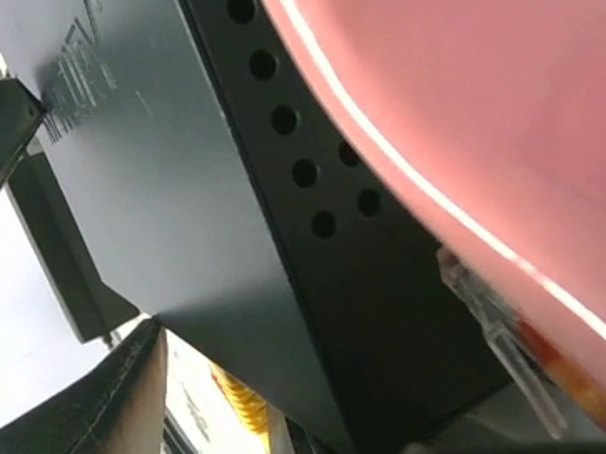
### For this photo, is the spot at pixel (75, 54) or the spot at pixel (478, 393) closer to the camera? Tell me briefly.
The spot at pixel (478, 393) is nearer.

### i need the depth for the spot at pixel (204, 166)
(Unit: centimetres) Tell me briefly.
Around 7.7 cm.

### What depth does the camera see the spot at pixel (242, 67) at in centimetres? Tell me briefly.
6.6 cm or so.

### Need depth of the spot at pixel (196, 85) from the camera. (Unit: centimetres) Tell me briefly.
Its depth is about 6.9 cm.

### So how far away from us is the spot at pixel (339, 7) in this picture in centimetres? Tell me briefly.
It's roughly 3.7 cm from the lens.

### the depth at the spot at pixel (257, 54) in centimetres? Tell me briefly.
About 6.7 cm.

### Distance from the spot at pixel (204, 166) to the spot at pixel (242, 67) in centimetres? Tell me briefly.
approx 1.5 cm

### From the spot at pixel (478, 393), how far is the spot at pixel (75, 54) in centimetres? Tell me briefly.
I'd say 8.6 cm.

